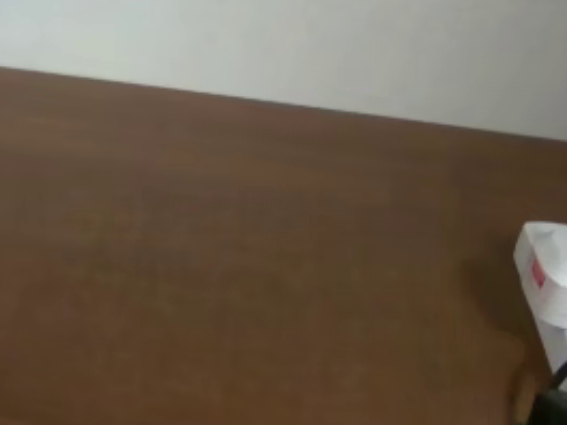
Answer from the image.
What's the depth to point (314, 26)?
591 mm
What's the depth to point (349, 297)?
407 mm
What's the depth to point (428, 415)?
341 mm
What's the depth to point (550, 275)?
363 mm
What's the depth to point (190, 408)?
320 mm
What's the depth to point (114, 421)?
307 mm
